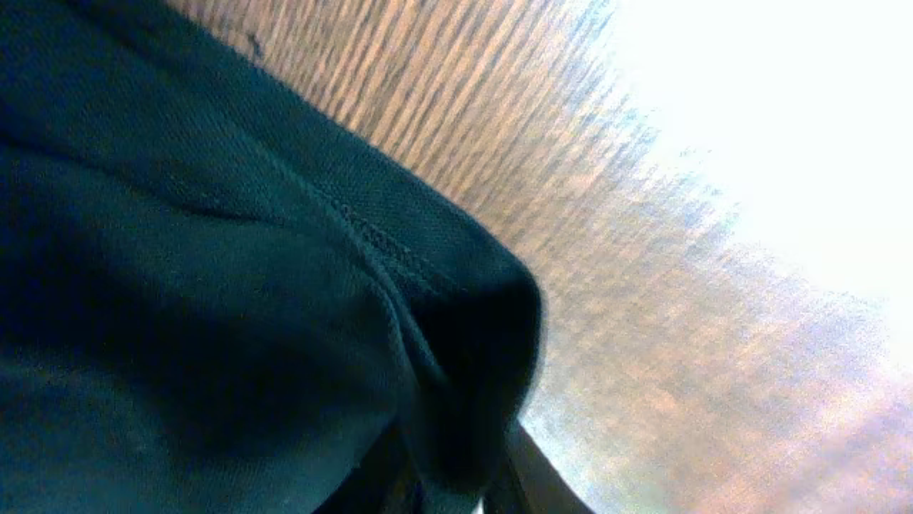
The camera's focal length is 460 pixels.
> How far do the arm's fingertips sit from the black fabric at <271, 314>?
1.9 inches
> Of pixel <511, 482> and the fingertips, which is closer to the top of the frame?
the fingertips
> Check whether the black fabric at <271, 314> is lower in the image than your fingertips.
no
